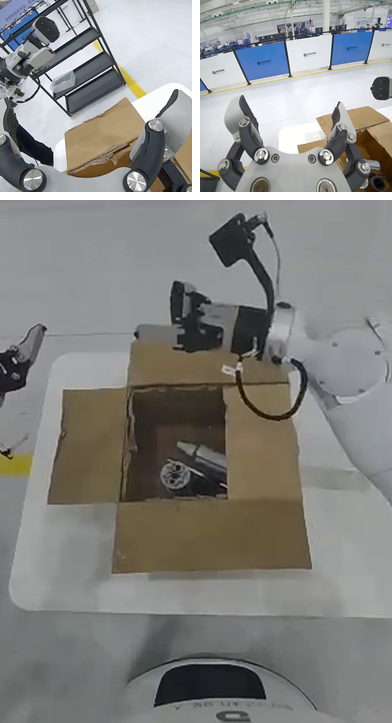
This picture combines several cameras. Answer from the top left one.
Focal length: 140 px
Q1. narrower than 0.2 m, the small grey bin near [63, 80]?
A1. Nope

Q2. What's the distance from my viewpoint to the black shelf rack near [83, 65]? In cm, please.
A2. Around 169.9 cm

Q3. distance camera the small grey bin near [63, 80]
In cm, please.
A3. Around 164.9 cm

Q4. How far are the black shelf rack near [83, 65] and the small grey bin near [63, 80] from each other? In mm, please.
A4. Around 293 mm

